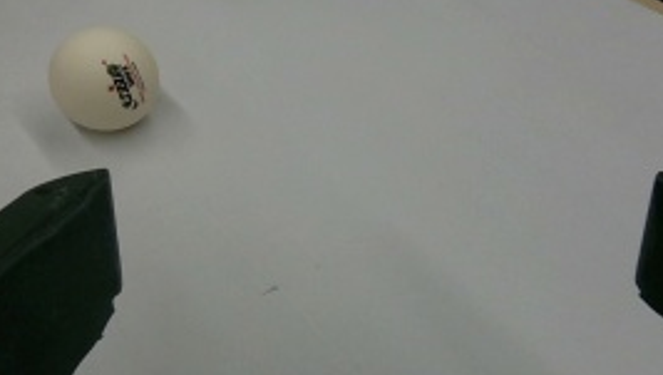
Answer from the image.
Between the ball near [105, 78] and the spot at [388, 306], how far is it?
[1] 0.126 metres [2] 0.261 metres [3] 0.539 metres
Answer: 1
Which one's nearer, the spot at [40, 217] or the ball near [105, 78]?
[1] the spot at [40, 217] [2] the ball near [105, 78]
Answer: 1
What's the distance from my viewpoint to the spot at [73, 50]?
[1] 0.092 metres [2] 0.190 metres
Answer: 2
Depth reading at the spot at [468, 343]?
[1] 0.123 metres [2] 0.180 metres
Answer: 2
Which lies at the greater depth: the spot at [259, 219] or the spot at [584, 209]?
[1] the spot at [259, 219] [2] the spot at [584, 209]
Answer: 2
I'm wondering how far the spot at [259, 219] is from the spot at [40, 217].
[1] 0.270 metres [2] 0.128 metres [3] 0.571 metres [4] 0.060 metres
Answer: 2
Calculate the distance from the spot at [468, 343] to the spot at [73, 50].
[1] 0.170 metres [2] 0.103 metres [3] 0.062 metres
Answer: 1
the spot at [388, 306] further than 0.3 metres from cam
[1] No [2] Yes
Answer: 1
